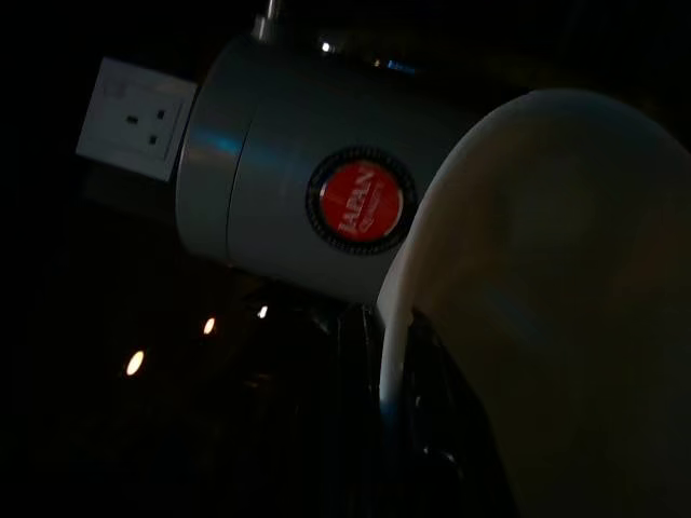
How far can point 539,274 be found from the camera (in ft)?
0.440

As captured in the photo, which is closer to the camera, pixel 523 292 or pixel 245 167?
pixel 523 292

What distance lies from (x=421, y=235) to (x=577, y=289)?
8.0 centimetres

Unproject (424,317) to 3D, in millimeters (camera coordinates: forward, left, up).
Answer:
(86, -15, -13)

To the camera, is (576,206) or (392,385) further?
(576,206)

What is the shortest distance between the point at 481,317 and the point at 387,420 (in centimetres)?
6.8

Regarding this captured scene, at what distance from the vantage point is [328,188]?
19.2cm

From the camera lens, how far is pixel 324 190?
192 mm

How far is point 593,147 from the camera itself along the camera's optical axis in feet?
0.346

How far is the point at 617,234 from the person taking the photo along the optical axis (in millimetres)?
126

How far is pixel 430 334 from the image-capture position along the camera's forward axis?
3.21 inches

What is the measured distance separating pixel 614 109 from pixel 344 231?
0.116 metres

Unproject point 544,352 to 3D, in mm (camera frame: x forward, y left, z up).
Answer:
(138, -62, -31)

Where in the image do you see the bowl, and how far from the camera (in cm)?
(561,302), 13.7 cm

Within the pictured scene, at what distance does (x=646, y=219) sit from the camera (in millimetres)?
120

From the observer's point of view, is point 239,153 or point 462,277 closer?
point 462,277

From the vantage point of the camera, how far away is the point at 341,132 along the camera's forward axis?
19.5 centimetres

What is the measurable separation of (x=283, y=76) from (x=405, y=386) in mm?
173
